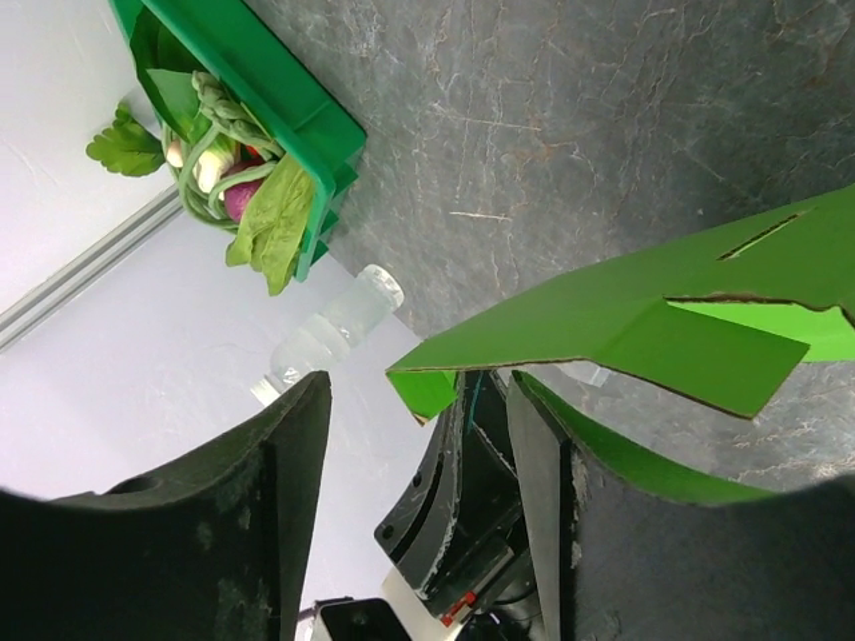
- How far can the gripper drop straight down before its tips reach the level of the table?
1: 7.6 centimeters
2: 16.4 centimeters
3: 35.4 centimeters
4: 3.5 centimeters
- 2
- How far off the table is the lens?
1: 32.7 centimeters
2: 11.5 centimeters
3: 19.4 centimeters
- 3
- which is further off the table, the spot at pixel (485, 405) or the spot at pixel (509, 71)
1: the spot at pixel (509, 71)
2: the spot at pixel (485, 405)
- 2
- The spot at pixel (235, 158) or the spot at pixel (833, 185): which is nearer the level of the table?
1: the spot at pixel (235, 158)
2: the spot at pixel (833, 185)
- 2
